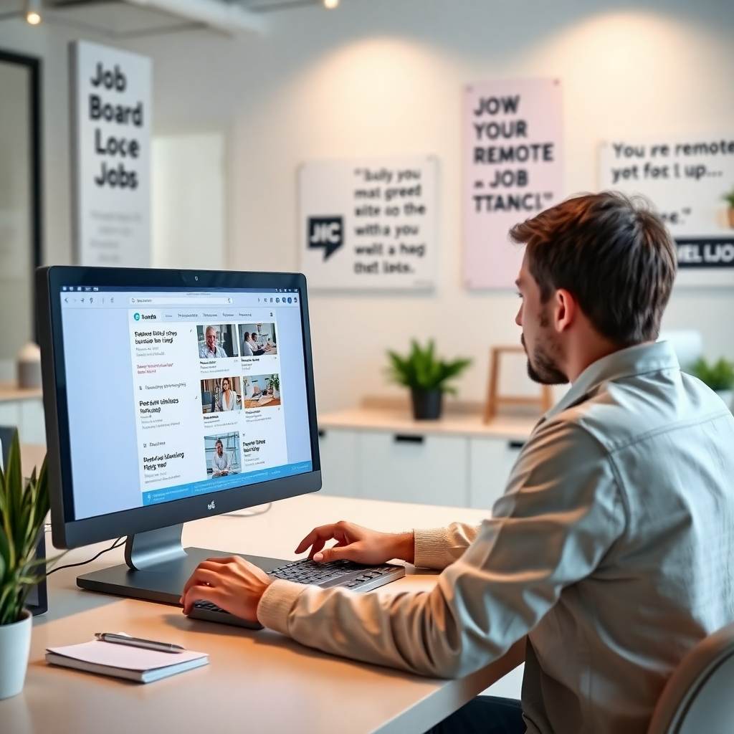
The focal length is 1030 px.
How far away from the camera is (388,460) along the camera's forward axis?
14.1 ft

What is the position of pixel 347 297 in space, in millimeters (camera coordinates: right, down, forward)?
(-97, -340, 5039)

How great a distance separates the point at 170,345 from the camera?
148 centimetres

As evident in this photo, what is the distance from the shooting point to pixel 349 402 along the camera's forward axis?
511cm

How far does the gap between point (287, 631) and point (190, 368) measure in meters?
0.43

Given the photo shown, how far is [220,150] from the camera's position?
5.40 m

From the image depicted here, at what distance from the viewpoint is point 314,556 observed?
160 centimetres

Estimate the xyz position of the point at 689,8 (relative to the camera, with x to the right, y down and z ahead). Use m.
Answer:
(1.36, -1.51, 4.32)

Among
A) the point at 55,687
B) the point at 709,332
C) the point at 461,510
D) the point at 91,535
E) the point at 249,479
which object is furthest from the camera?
the point at 709,332

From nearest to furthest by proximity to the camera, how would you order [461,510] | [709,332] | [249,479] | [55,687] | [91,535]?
1. [55,687]
2. [91,535]
3. [249,479]
4. [461,510]
5. [709,332]

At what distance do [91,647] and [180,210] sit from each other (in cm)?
461

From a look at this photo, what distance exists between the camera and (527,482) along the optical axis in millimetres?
1171

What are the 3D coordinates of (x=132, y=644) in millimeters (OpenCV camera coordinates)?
(-284, 335, 1239)

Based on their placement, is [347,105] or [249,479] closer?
[249,479]

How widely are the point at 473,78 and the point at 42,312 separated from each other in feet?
12.2

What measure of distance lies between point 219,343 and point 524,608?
0.65 m

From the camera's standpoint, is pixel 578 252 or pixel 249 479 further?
pixel 249 479

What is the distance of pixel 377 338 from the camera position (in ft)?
16.4

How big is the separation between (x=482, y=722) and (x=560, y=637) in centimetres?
51

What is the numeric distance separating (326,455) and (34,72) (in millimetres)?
2776

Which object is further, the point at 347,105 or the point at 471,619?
the point at 347,105

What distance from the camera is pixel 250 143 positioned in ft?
17.3

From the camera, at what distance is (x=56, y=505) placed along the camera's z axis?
1.29 m
